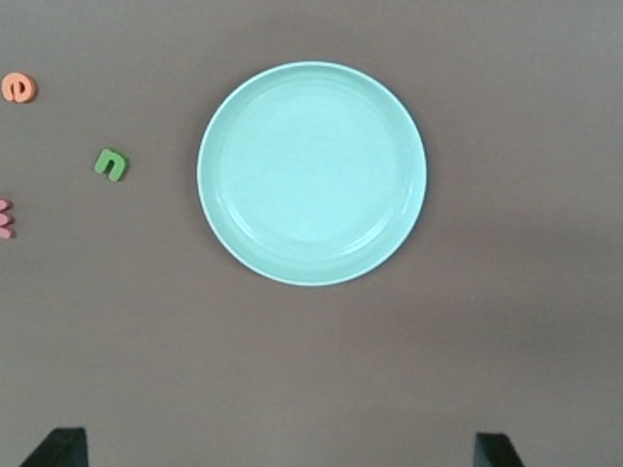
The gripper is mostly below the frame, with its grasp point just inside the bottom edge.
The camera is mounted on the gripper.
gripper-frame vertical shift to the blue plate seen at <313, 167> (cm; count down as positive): -4.7
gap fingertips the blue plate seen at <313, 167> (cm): 43.3
